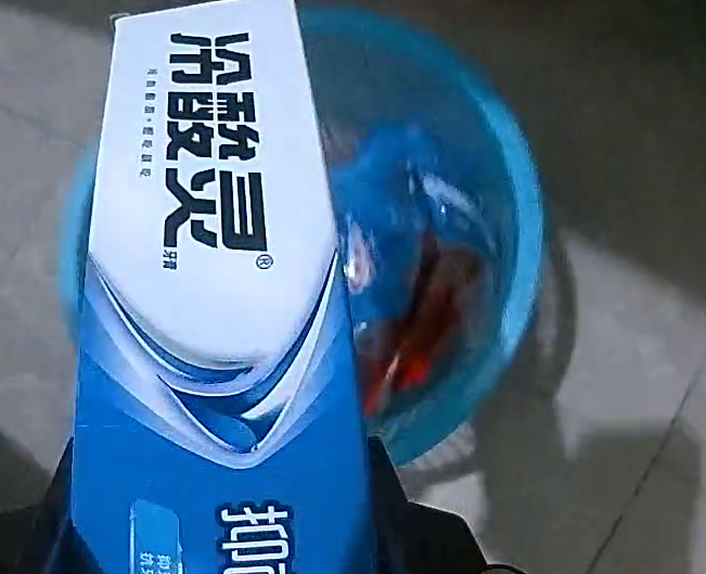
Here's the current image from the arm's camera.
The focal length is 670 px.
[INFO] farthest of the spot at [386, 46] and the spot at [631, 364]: the spot at [631, 364]
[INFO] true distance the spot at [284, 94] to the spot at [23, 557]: 0.094 m
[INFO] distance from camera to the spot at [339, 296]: 0.104 m
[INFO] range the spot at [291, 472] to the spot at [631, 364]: 0.424 m
